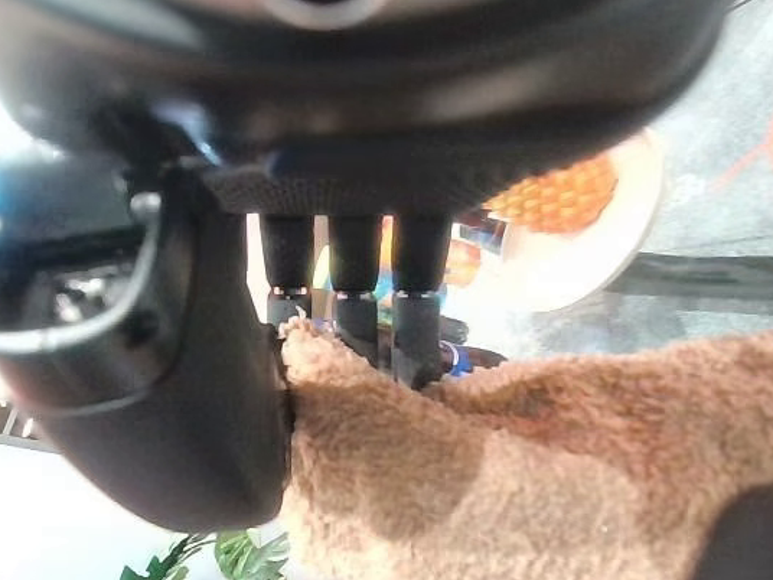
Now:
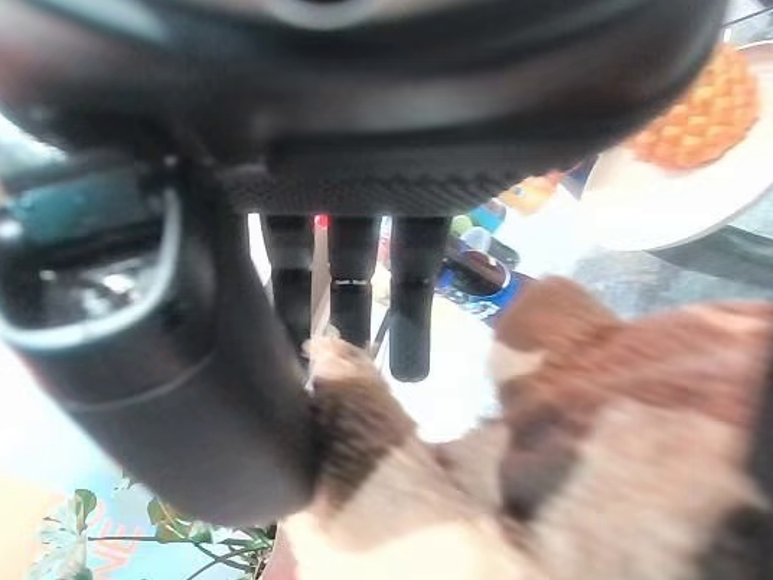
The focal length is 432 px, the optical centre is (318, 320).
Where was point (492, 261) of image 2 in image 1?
[440, 344]
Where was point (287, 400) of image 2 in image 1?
moved
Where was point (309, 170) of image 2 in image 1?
on the gripper
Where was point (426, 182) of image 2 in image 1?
on the gripper
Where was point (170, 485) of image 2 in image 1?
on the gripper
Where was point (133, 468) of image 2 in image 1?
on the gripper
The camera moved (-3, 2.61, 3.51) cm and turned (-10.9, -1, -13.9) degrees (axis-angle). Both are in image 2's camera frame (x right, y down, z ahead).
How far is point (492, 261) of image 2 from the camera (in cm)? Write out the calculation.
Same point in image 1: (440, 344)
Lens distortion: small
With the camera's turn undone = (440, 344) rotated by (10.9, 1, 13.9) degrees = (449, 292)
Disparity in x = 449 - 492 = -43 px
Pixels from centre = 449 - 318 = 131 px
Depth = (focal length * move right - pixels from centre * move ahead) / disparity = (432 * (-3) - 131 * 3.51) / (-43) = (-1296 - 459.81) / (-43) = -1755.81 / (-43) = 40.8 cm
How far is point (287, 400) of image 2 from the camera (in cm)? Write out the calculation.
Same point in image 1: it moved, so can't triangulate
Estimated depth ≈ 8.0 cm
